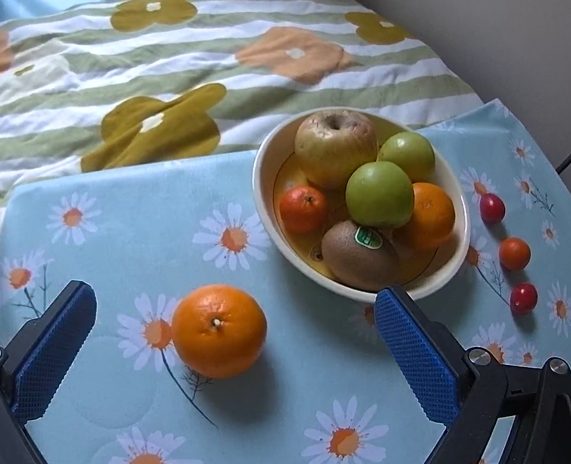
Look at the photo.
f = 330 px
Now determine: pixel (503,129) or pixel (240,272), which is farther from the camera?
Pixel (503,129)
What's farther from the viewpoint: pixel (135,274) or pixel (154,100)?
Pixel (154,100)
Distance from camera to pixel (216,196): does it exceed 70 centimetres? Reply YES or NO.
NO
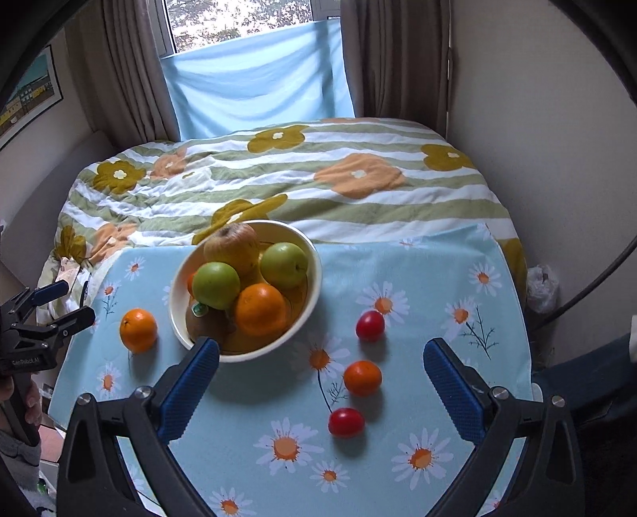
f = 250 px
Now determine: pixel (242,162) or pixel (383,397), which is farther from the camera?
Pixel (242,162)
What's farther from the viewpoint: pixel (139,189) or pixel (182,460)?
Pixel (139,189)
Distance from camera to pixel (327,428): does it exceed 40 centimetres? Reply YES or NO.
NO
